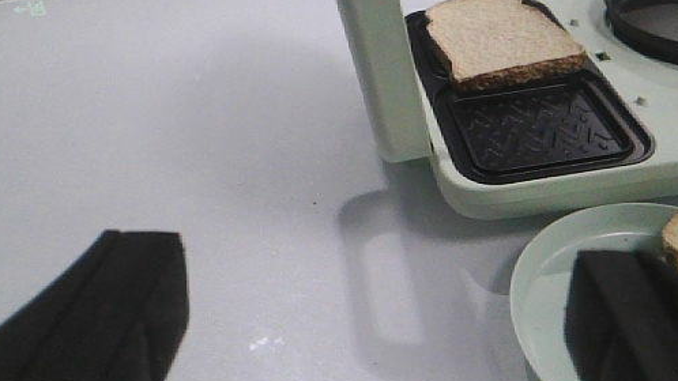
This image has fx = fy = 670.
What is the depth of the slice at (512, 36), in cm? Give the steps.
True span: about 10.5 cm
Endpoints: (437, 48), (563, 28)
Apparent span = sqrt((563 - 437)^2 + (48 - 28)^2) = 128 px
Distance = focal length * true span / apparent span = 670 * 10.5 / 128 = 55.0 cm
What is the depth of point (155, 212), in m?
0.514
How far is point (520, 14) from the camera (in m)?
0.578
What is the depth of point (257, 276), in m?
0.456
